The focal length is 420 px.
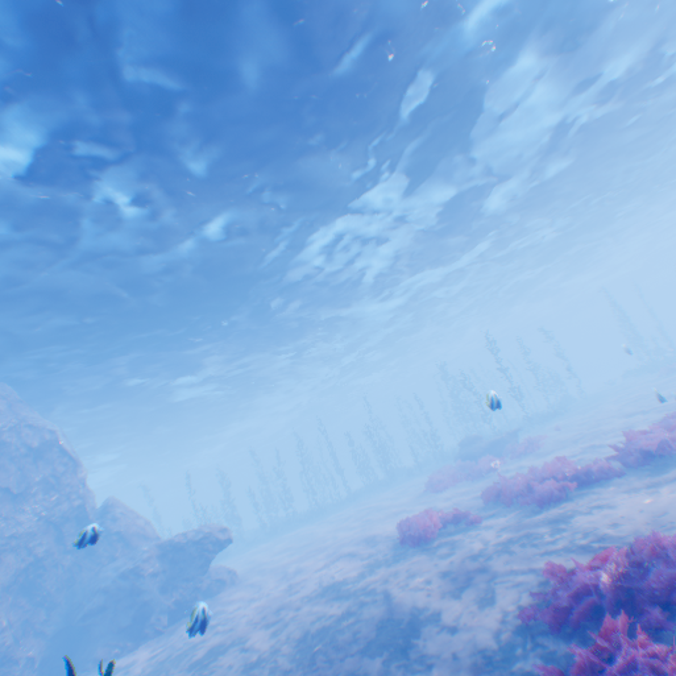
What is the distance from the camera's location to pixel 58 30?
343 inches

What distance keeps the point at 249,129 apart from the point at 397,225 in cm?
1052

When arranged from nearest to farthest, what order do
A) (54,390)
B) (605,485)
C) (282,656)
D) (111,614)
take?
(282,656)
(605,485)
(111,614)
(54,390)

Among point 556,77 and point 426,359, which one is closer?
point 556,77

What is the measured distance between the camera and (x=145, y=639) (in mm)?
14363

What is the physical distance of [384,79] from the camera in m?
13.0

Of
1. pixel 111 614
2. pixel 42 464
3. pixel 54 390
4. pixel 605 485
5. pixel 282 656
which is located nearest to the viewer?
pixel 282 656

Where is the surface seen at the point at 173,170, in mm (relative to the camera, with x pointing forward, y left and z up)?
(12878, 4870, 4895)

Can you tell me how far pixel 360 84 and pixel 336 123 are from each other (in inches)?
52.5

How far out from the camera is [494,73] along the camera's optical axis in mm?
14618

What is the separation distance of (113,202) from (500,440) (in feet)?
74.1

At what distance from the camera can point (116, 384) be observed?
25.7 metres

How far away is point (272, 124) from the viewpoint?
12821mm

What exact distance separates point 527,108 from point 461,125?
9.86ft

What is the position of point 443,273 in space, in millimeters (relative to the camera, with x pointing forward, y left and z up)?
(31066, -7683, 4585)

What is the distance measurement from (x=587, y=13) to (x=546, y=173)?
9682mm

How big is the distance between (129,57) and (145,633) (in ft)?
57.7

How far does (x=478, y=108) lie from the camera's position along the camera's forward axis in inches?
627

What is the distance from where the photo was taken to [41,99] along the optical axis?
31.8ft

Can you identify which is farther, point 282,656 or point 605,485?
point 605,485

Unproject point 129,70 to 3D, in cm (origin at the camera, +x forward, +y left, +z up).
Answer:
(990, 465, 593)

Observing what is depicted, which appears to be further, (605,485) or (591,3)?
(591,3)

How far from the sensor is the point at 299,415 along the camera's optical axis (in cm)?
6643
